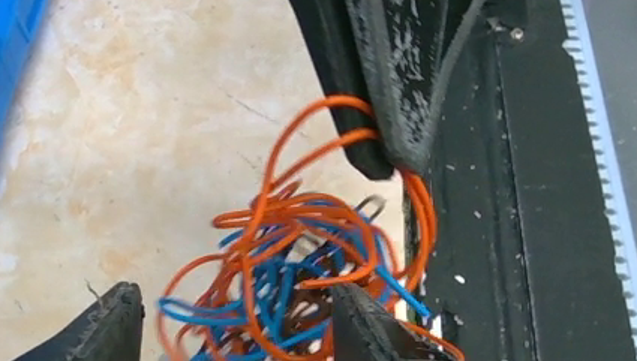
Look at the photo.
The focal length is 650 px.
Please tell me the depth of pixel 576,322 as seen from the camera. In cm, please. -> 38.0 centimetres.
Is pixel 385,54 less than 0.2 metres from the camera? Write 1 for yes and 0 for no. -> 1
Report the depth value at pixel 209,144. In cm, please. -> 43.4 centimetres.
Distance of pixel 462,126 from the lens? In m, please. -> 0.452 metres.
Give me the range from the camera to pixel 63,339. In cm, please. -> 10.0 centimetres.
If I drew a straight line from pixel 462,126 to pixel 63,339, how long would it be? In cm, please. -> 38.2 centimetres.
